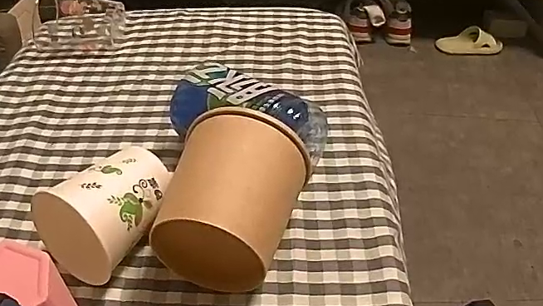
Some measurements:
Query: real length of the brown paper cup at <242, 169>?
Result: close to 114 mm
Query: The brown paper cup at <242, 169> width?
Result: Around 73 mm, I'd say.
